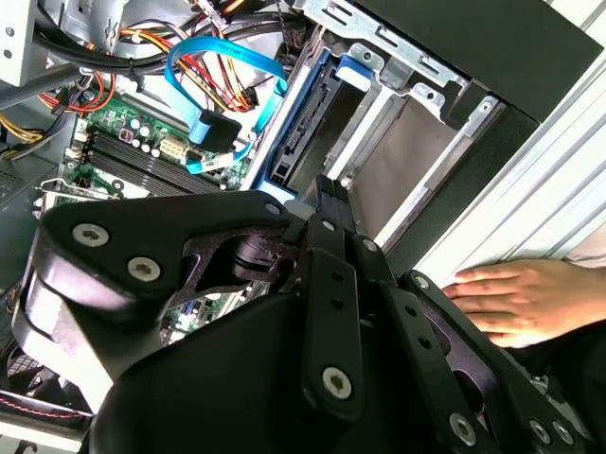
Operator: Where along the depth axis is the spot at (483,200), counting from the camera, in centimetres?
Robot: It's roughly 38.9 centimetres from the lens.
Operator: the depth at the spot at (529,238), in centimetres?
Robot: 41.2 centimetres.
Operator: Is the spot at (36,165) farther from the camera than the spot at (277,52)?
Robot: yes
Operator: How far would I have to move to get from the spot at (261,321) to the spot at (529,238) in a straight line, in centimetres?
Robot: They're about 42.3 centimetres apart.
